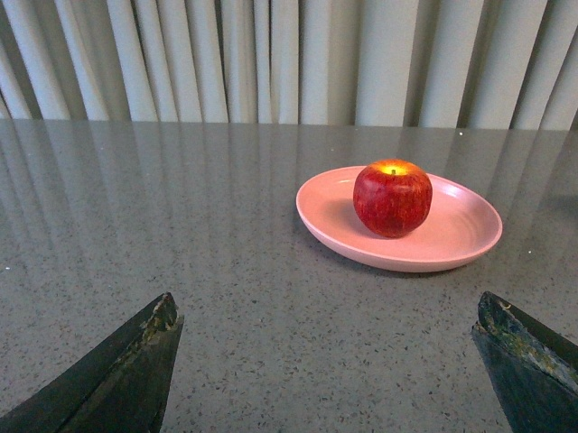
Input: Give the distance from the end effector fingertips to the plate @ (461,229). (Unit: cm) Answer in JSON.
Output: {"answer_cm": 30.0}
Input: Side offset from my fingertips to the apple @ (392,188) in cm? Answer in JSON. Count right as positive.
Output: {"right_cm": 8.0}
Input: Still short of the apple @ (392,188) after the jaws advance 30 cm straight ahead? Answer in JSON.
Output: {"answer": false}
